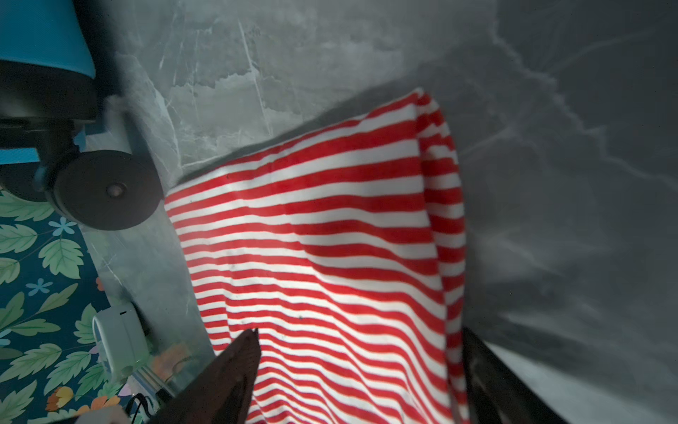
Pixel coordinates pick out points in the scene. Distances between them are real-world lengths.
Next, the distance between the point at <303, 68> and the point at <325, 403>. 7.4 inches
Next, the distance between the point at <263, 293> and the point at <362, 405>. 3.4 inches
Next, the distance between the point at <162, 382> and the point at <566, 22>. 23.2 inches
